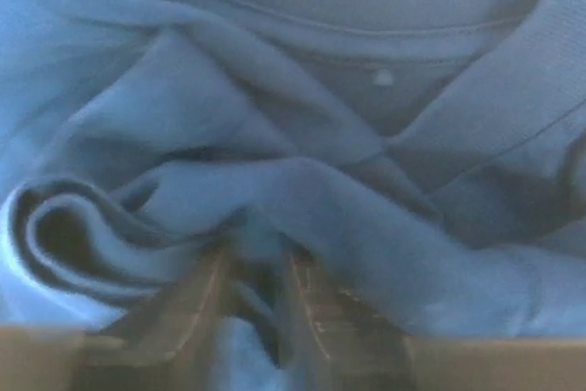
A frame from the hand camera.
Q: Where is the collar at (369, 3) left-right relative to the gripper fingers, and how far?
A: Right 2.5 cm.
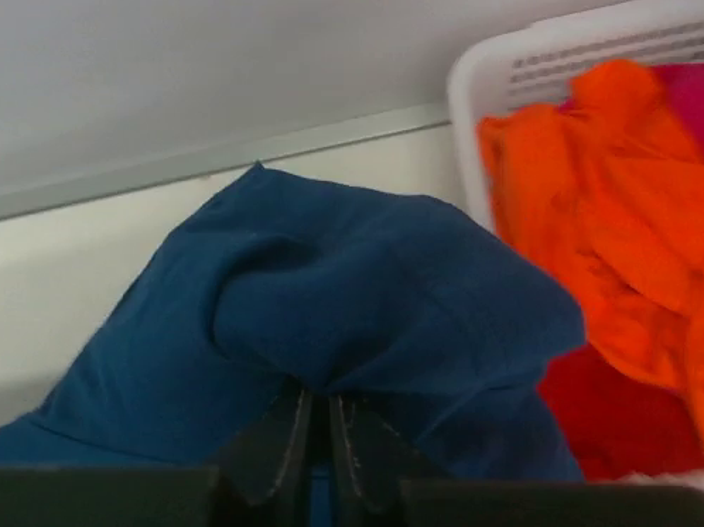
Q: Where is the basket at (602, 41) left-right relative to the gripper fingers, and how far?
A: Right 19.0 cm.
